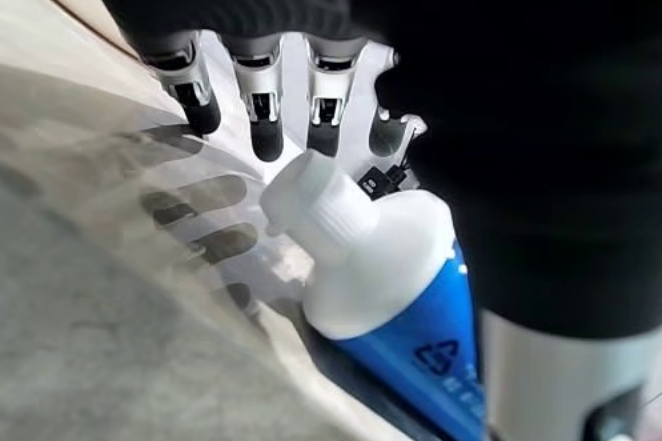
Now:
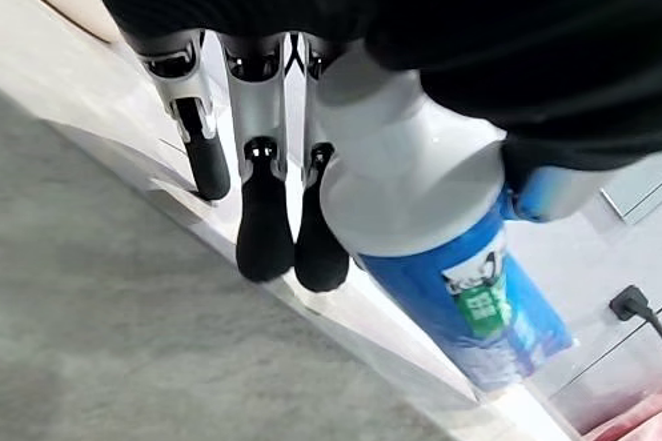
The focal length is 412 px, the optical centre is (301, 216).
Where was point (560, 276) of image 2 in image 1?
hidden
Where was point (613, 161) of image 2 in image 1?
on the gripper
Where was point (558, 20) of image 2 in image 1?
on the gripper
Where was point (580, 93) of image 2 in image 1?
on the gripper
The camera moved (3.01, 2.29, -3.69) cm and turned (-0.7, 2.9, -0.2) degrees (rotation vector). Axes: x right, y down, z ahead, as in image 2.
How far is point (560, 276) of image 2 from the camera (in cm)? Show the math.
Match in image 1: hidden, so can't triangulate
Depth by eye ≈ 72.4 cm
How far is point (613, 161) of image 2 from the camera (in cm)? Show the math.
Match in image 1: it moves with the camera, so can't triangulate
Depth by eye ≈ 6.6 cm
